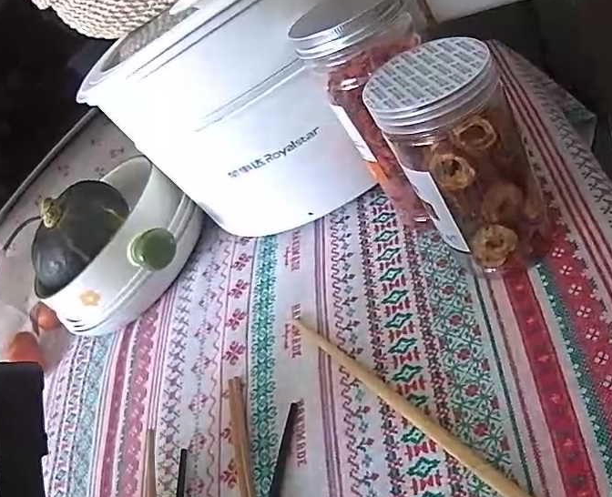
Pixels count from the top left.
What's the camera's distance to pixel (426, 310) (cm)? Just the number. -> 29.5
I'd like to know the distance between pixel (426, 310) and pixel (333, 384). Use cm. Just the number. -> 6.4
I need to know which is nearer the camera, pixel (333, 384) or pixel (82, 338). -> pixel (333, 384)
